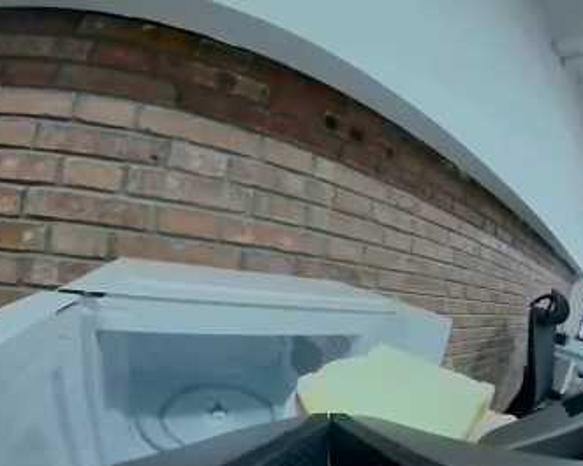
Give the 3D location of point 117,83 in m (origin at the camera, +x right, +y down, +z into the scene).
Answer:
(-0.323, -0.286, 0.442)

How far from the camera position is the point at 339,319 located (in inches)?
11.12

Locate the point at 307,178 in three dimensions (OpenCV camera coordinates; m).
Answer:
(0.034, -0.122, 0.598)

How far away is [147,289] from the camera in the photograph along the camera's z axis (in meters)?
0.221

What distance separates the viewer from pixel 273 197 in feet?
1.860

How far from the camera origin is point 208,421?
12.91 inches

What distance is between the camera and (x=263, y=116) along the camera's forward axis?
1.829ft

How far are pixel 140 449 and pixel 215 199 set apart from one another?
0.425 m

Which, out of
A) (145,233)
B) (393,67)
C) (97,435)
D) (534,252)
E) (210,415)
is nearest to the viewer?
(97,435)

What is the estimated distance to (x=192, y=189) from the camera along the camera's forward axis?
0.502 metres

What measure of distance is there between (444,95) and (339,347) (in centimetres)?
66.0

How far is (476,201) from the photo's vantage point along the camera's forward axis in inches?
35.11

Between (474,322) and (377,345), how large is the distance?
93.1 centimetres

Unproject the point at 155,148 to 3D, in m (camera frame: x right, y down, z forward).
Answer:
(-0.248, -0.160, 0.475)

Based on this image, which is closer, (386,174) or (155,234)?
(155,234)

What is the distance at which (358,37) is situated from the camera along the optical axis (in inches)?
19.03

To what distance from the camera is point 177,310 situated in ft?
0.705

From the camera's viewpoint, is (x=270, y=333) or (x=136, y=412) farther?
(x=136, y=412)

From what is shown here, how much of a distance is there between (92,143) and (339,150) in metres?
0.507

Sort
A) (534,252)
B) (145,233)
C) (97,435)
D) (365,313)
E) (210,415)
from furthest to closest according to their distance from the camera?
1. (534,252)
2. (145,233)
3. (210,415)
4. (365,313)
5. (97,435)

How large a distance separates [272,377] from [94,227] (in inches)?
17.09

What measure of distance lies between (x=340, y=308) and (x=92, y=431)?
10.99 inches
